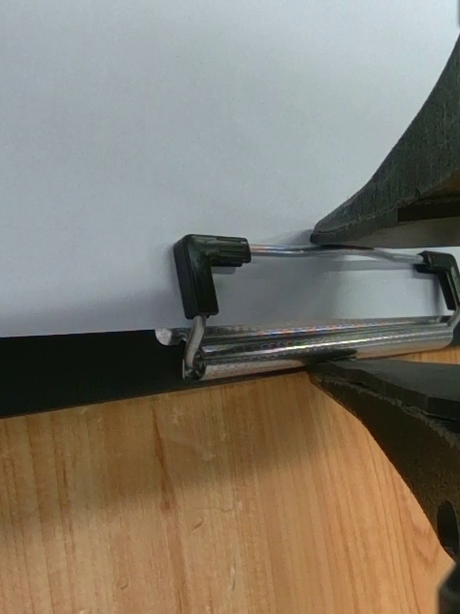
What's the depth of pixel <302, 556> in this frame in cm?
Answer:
Approx. 14.4 cm.
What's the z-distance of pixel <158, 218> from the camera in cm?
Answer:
Approx. 12.5 cm.
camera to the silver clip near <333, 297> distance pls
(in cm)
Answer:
Approx. 15.2 cm.
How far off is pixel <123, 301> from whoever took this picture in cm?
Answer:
Approx. 11.8 cm.
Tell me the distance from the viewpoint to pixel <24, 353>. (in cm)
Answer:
Approx. 10.5 cm.
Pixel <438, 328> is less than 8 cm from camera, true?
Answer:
No.
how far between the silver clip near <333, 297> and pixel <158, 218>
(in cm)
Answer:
Approx. 5.0 cm.
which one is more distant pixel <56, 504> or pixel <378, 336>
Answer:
Pixel <378, 336>.
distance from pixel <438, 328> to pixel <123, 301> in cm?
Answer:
Approx. 9.7 cm.
